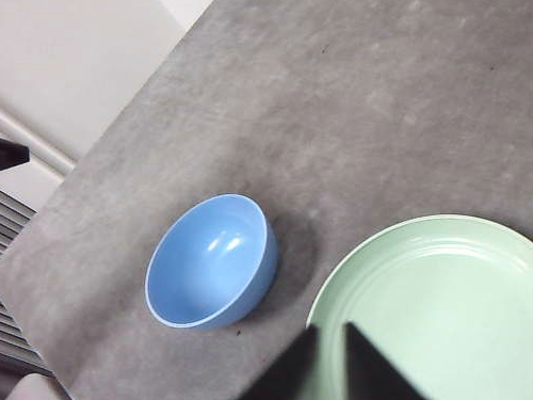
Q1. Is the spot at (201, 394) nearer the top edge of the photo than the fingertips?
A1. no

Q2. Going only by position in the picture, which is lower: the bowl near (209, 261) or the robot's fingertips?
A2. the robot's fingertips

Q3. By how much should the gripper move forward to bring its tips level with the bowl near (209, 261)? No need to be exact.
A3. approx. 35 cm

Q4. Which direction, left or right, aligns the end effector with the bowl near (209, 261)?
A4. left

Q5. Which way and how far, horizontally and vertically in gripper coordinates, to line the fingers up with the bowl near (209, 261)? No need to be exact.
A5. left: 12 cm and down: 15 cm

